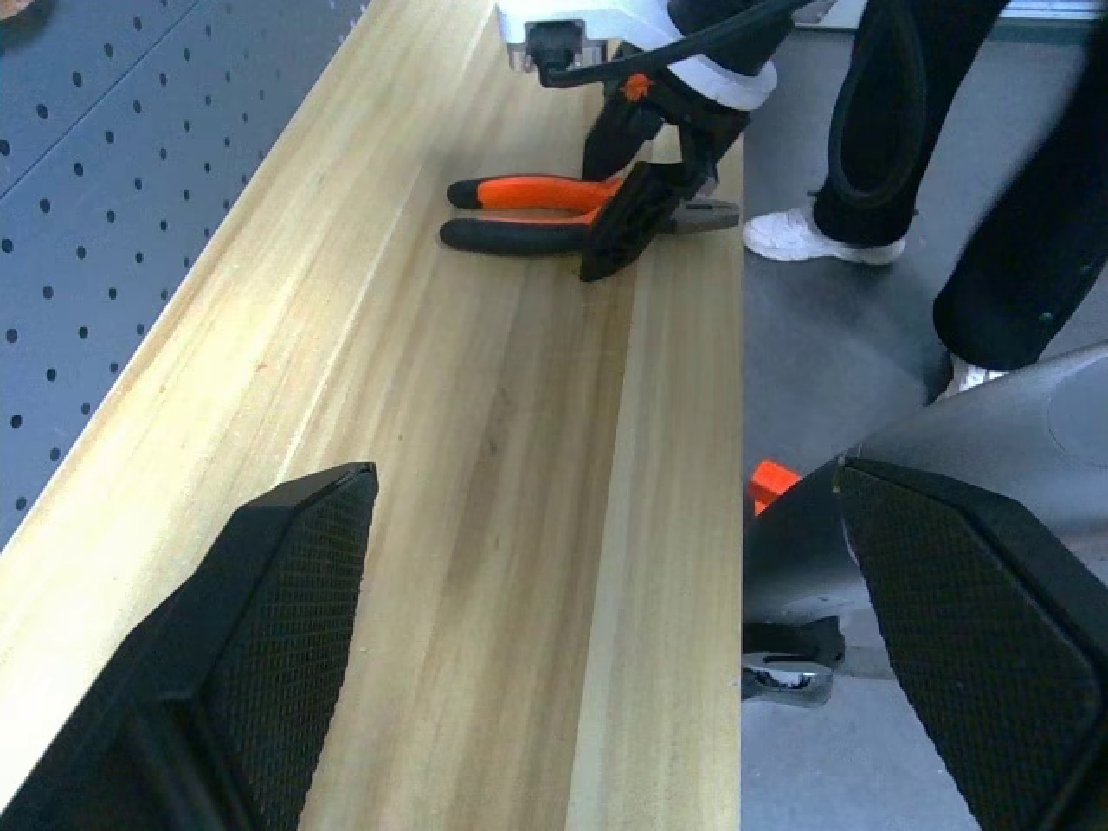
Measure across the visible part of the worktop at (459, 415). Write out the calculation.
True size ≈ 30.5 cm
Endpoints: (96, 413), (739, 417)
Apparent size = √((739 - 96)² + (417 - 413)²) = 643 px
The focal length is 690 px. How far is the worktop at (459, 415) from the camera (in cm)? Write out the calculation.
Depth = focal length · true size / apparent size = 690 · 30.5 / 643 = 32.7 cm
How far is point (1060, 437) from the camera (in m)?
0.27
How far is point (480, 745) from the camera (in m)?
0.25
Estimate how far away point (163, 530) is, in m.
0.29
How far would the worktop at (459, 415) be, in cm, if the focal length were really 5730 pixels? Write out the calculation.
Depth = focal length · true size / apparent size = 5730 · 30.5 / 643 = 271.8 cm
